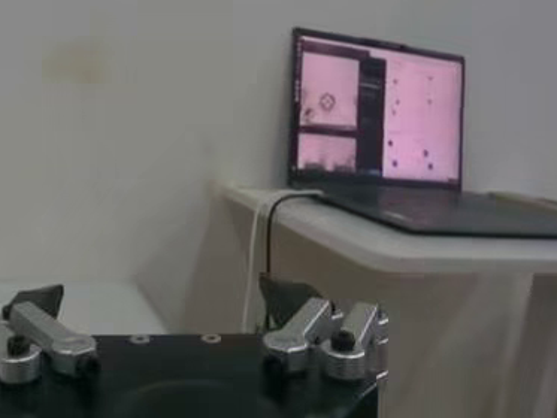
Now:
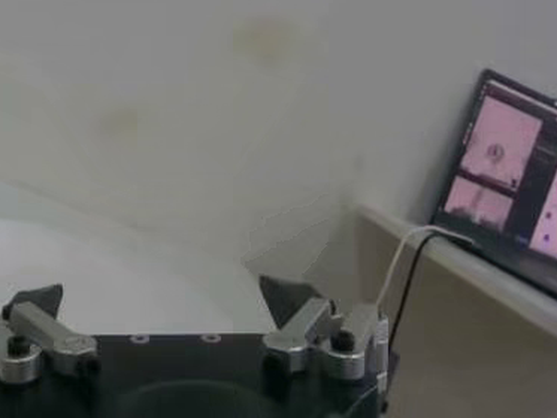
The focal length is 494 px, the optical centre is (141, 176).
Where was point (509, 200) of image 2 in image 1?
[353, 140]
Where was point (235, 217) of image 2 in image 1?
[106, 237]
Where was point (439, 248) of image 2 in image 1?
[286, 211]
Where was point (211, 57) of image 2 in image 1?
[29, 90]
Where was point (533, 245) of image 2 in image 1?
[386, 174]
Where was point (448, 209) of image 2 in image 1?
[301, 165]
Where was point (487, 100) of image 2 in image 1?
[305, 56]
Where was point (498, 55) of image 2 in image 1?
[301, 12]
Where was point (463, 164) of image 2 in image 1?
[302, 121]
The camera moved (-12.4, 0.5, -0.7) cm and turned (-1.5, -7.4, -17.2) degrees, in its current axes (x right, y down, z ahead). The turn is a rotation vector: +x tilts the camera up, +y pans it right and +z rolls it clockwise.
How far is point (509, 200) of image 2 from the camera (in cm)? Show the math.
Same point in image 1: (353, 140)
Lens distortion: too large to triangulate
Depth ≈ 76.4 cm
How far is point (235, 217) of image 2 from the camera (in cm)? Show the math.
Same point in image 1: (106, 237)
Lens distortion: small
Without the rotation = (106, 237) rotated by (1.5, 7.4, 17.2) degrees = (154, 220)
Disparity in x = 154 − 235 = -81 px
Pixels from centre = 154 − 141 = 13 px
Depth = (focal length × move right − pixels from centre × move ahead) ÷ disparity = (494 × (-12.4) − 13 × (-0.7)) ÷ (-81) = (-6125.6 − (-9.1)) ÷ (-81) = -6116.5 ÷ (-81) = 75.5 cm
